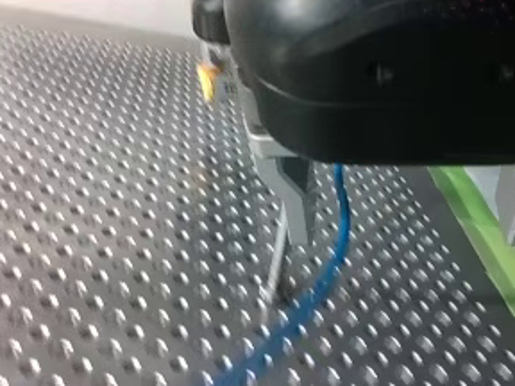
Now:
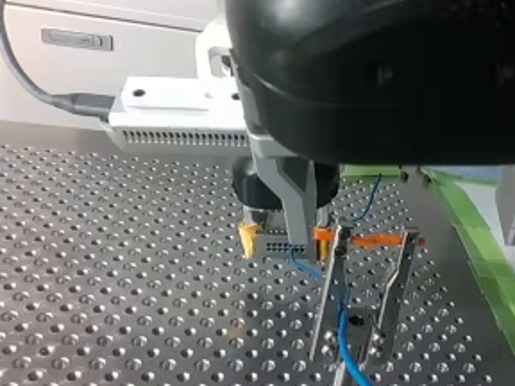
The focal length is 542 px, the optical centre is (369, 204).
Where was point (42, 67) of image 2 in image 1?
out of view
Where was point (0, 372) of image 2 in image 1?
out of view
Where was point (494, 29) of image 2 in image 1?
on the gripper
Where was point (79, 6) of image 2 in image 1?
out of view
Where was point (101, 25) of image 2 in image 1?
out of view
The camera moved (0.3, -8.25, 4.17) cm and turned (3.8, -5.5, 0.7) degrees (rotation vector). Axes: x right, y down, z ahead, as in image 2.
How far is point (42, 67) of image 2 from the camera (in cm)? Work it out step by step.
Match in image 1: out of view, so can't triangulate
Depth by eye ≈ 97.5 cm
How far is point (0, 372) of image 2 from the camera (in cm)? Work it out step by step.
Match in image 1: out of view, so can't triangulate
Depth by eye ≈ 30.6 cm
